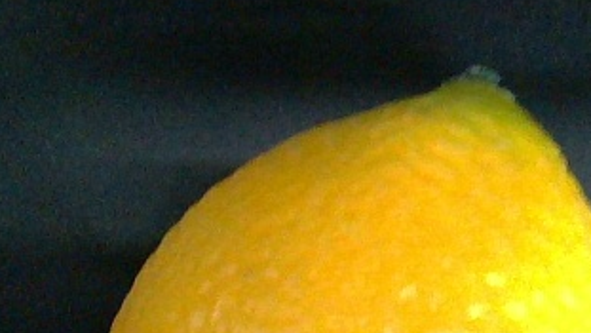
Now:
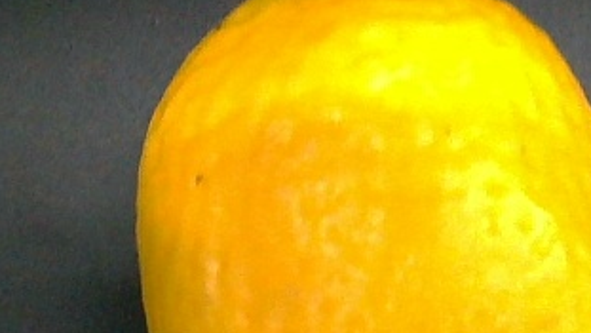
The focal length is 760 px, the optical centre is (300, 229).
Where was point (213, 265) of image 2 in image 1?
moved
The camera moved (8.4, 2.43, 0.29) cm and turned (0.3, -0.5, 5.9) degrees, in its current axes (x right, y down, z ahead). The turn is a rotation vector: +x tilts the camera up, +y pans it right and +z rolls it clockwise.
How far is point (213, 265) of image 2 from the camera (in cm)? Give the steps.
In image 1: it moved, so can't triangulate
Depth by eye ≈ 7.4 cm
